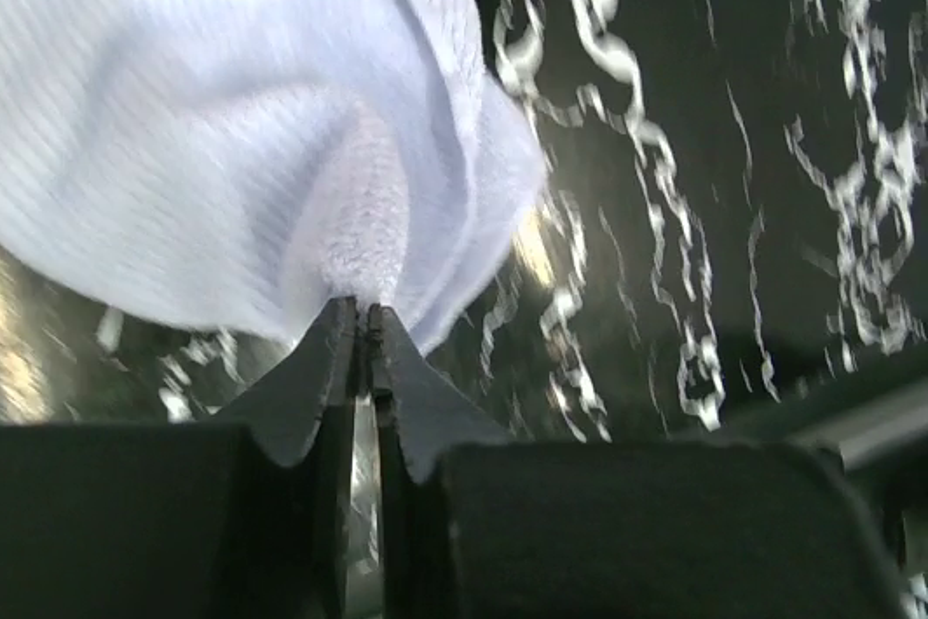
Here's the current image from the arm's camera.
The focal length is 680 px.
- the towel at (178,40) distance from fingertips: 0.125 m
